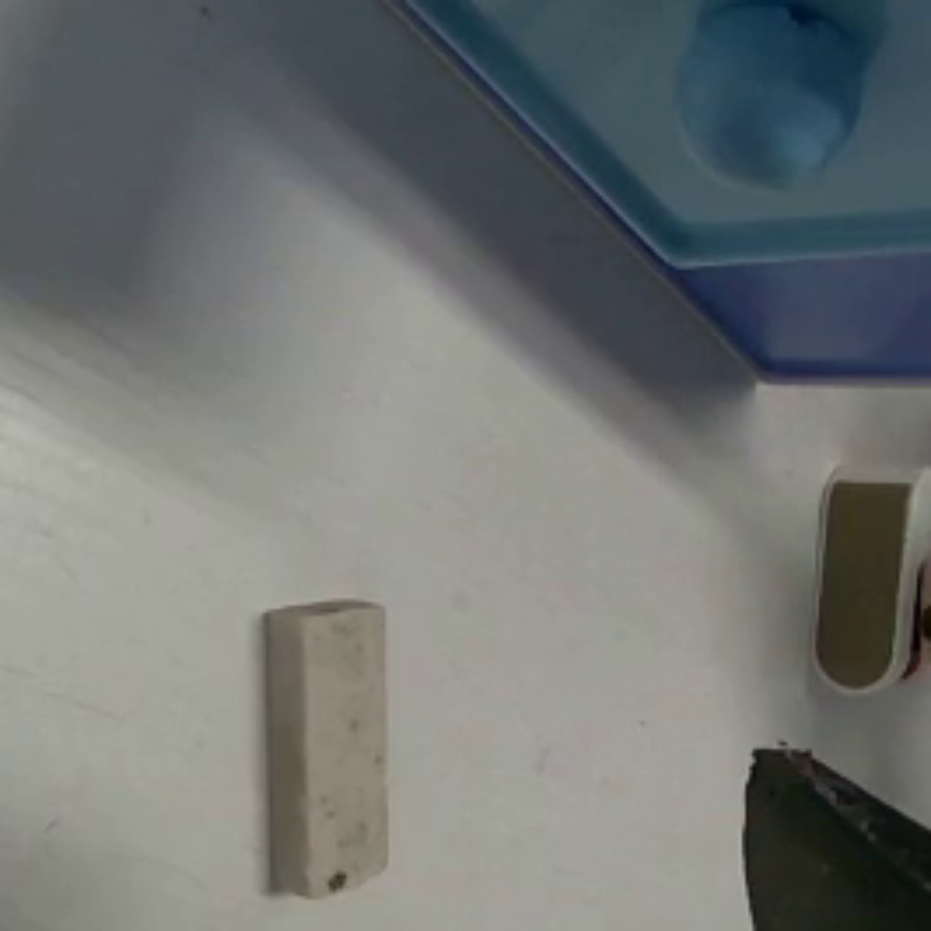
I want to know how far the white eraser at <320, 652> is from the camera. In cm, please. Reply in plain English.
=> Along the camera's viewing axis, the white eraser at <320, 652> is 25.1cm out.
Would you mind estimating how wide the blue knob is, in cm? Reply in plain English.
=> Edge to edge, the blue knob spans 1.8cm.
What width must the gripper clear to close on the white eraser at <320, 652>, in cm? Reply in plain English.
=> Measured across, the white eraser at <320, 652> comes to 2.2cm.
